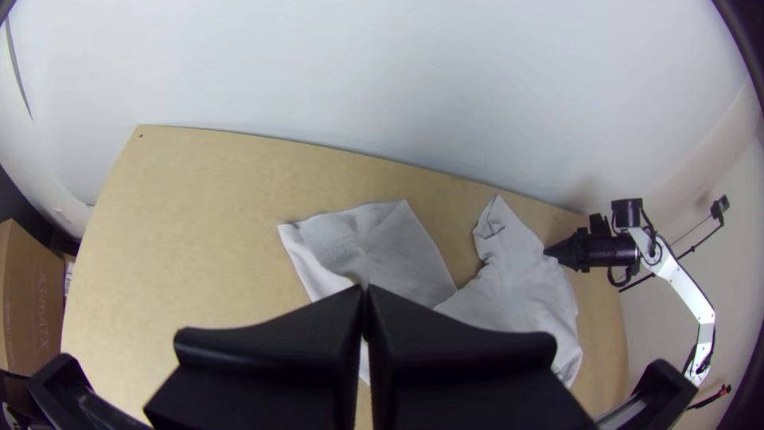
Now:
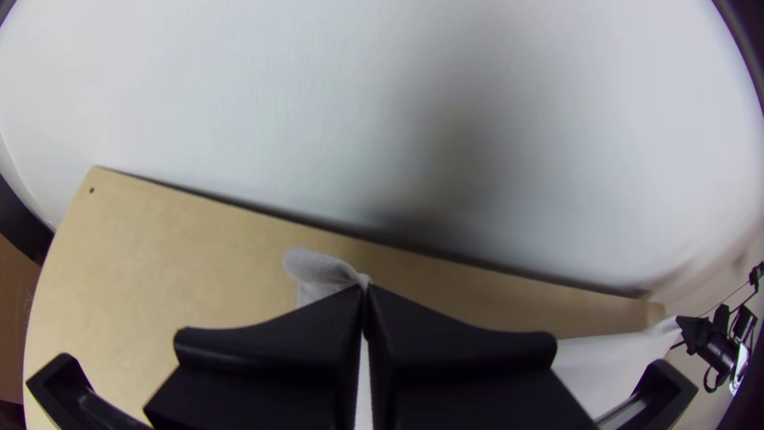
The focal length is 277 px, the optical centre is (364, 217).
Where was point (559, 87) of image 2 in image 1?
[355, 51]
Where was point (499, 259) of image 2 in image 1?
[381, 156]
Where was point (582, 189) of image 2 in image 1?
[403, 98]
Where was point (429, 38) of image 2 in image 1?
[297, 47]
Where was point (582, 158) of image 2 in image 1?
[389, 80]
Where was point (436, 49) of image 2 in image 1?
[300, 50]
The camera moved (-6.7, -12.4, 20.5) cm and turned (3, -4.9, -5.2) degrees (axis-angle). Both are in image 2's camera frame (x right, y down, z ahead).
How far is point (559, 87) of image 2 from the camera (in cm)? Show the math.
Match in image 1: (355, 51)
Lens distortion: too large to triangulate
Depth: about 10.3 cm
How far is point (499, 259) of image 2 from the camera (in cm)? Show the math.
Match in image 1: (381, 156)
Lens distortion: too large to triangulate
Depth: about 27.0 cm
